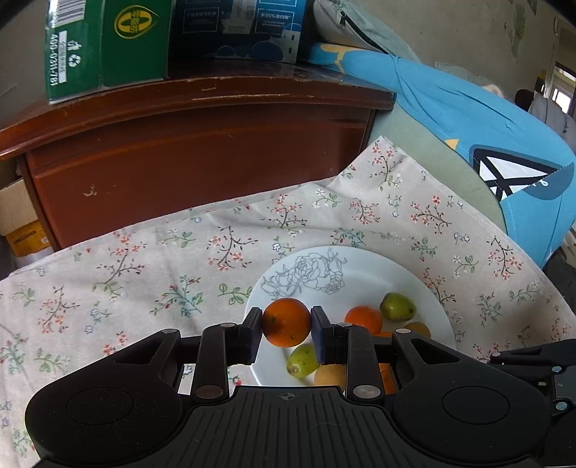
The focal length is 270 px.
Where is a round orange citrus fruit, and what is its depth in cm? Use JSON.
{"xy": [287, 322], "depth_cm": 14.5}
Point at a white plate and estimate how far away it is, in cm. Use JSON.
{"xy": [337, 278], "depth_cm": 27.4}
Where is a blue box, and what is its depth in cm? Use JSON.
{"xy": [256, 30], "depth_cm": 35.3}
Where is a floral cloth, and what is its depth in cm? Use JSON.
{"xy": [187, 270], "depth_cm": 25.5}
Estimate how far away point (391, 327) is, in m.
0.235
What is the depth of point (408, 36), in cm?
64.5
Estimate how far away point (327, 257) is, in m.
0.283
